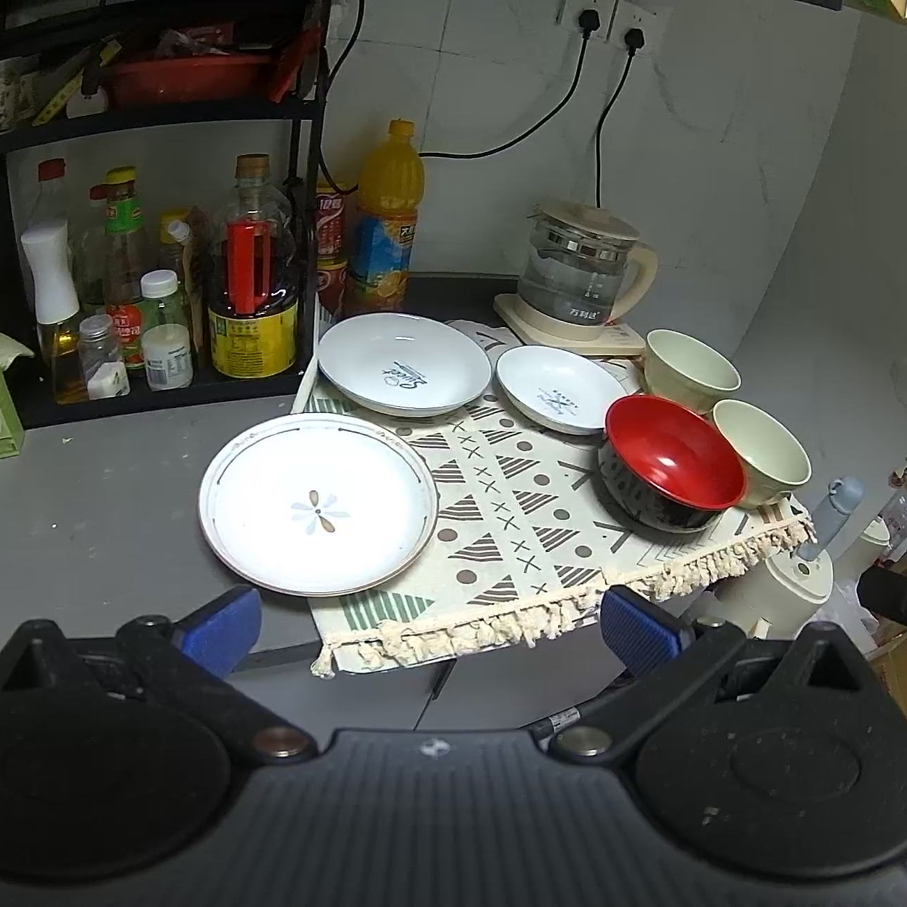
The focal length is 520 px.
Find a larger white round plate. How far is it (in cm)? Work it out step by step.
Pixel: (312, 505)
Endpoints: (199, 504), (437, 504)
Size in pixels = 437 - 199 = 238 px
Physical size ≈ 19.8 cm
Depth = focal length · physical size / size in pixels = 520 · 19.8 / 238 = 43.3 cm
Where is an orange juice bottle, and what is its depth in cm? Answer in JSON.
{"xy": [389, 193], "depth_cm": 55.8}
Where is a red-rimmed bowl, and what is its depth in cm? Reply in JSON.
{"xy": [672, 470], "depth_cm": 53.7}
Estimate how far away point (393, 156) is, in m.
0.54
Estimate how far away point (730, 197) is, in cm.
83.0
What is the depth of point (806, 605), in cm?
80.8
